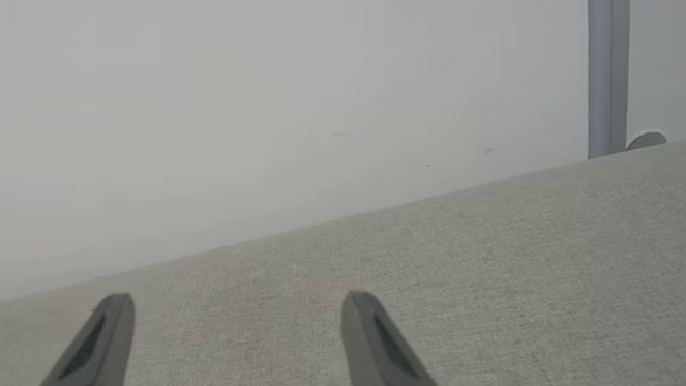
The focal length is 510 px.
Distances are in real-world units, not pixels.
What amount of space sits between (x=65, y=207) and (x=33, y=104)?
13.5cm

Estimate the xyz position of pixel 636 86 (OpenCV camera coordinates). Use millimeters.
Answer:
(328, -120, 670)

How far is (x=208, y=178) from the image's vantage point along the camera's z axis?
59.4 cm

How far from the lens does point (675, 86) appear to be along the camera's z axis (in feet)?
2.218

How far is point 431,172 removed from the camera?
62.9cm

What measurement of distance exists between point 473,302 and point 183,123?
14.76 inches

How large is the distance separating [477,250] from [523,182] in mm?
114

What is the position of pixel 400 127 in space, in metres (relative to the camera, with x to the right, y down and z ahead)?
(0.061, -0.071, 0.599)

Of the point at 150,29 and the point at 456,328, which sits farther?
the point at 150,29

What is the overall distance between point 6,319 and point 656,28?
0.747 m

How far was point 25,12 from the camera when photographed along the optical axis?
0.480 metres

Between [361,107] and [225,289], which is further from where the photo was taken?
[361,107]

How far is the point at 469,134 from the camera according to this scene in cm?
61.4

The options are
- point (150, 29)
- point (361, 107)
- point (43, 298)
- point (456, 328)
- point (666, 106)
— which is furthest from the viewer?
point (666, 106)

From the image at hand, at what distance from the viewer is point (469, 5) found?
1.809 ft

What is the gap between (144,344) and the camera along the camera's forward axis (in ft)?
1.128

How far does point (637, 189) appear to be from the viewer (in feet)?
1.350

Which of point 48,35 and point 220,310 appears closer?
point 220,310

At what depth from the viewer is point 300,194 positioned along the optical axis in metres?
0.619

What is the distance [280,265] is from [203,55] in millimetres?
258

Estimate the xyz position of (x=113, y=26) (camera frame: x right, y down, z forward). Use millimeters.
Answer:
(-235, -175, 501)

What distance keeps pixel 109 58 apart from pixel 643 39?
1.906ft

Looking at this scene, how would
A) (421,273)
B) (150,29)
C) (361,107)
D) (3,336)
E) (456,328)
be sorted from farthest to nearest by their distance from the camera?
(361,107), (150,29), (3,336), (421,273), (456,328)
